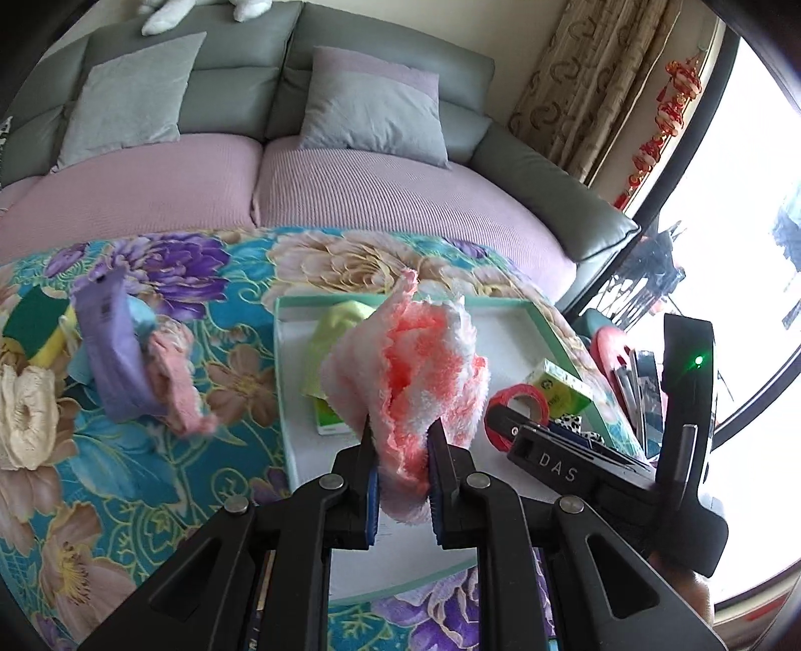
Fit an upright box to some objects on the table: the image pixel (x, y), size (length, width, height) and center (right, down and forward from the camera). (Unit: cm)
pink cloth: [170, 370]; [9.1, 3.6, 5.8]; [-15.1, 3.1, 16.5] cm

